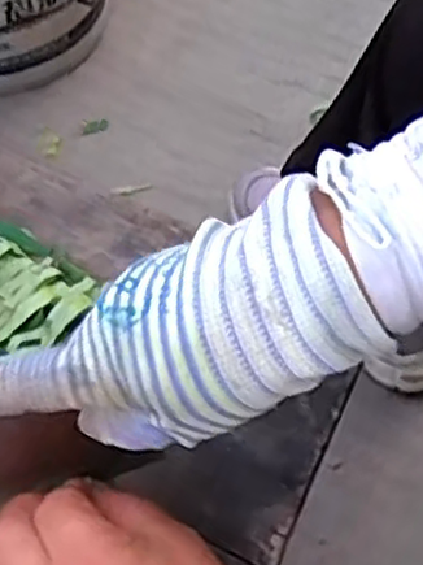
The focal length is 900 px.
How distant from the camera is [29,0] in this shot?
0.822 meters

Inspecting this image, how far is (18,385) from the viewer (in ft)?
1.087

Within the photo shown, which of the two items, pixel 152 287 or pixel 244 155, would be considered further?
pixel 244 155

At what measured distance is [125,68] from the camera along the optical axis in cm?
91.3

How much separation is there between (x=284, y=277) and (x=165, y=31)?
0.693 meters

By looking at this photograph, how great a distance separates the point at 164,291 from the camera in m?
0.326

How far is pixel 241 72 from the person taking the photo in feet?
3.039

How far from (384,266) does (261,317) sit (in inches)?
1.75

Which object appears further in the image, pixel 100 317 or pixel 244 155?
pixel 244 155

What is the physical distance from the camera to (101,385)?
0.329 meters

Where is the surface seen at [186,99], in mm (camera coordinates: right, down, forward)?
(-25, -184, 902)

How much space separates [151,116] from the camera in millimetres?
899

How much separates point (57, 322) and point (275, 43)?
0.594 m

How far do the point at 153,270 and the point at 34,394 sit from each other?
0.063m

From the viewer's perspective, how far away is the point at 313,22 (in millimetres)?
949

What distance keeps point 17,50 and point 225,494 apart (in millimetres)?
597

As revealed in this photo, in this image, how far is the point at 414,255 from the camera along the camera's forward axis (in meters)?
0.299

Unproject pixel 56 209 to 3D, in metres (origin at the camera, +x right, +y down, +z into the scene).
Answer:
(-0.081, -0.038, 0.471)

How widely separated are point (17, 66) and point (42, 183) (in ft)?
1.507

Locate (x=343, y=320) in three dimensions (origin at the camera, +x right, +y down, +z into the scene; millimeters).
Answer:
(44, 12, 304)
